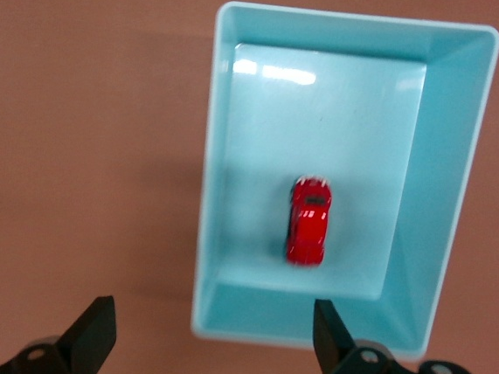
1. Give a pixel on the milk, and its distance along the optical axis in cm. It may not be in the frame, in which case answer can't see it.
can't see it
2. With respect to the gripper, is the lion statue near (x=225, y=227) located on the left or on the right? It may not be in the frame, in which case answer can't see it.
can't see it
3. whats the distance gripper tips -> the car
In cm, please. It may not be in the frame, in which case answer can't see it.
approx. 22.0 cm
